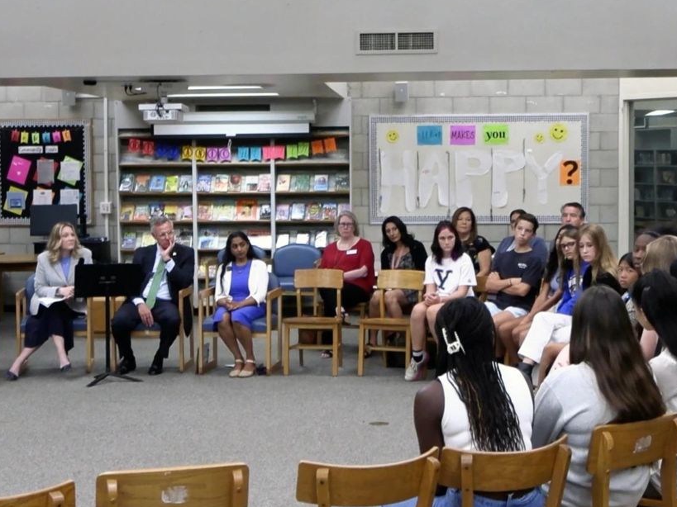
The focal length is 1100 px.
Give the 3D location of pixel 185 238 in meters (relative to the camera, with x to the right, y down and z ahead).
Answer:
(-1.55, -0.16, 11.21)

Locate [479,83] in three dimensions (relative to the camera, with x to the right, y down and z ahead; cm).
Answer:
(140, -168, 1091)

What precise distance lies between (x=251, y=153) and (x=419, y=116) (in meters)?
1.72

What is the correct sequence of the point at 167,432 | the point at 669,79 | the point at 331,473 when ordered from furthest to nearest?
the point at 669,79 > the point at 167,432 > the point at 331,473

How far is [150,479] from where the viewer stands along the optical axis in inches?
109

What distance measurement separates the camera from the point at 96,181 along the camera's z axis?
448 inches

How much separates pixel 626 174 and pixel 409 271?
3.76 metres

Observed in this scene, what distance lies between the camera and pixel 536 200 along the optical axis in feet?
35.6

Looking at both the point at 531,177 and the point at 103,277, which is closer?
the point at 103,277

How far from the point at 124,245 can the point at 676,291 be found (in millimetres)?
8377

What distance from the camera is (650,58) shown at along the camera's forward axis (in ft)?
25.0

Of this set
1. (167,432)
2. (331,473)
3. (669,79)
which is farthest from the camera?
(669,79)

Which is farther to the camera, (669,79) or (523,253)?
(669,79)

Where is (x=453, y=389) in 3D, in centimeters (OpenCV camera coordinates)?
(33, 39, 318)

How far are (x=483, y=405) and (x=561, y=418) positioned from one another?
0.93 feet

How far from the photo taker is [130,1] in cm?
789

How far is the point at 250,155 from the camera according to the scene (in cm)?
1107

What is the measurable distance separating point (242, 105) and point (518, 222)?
4.21 metres

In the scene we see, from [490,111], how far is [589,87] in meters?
1.00

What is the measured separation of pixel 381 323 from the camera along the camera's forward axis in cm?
788

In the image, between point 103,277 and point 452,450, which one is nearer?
point 452,450

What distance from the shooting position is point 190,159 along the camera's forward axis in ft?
36.6

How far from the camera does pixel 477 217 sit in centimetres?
1098
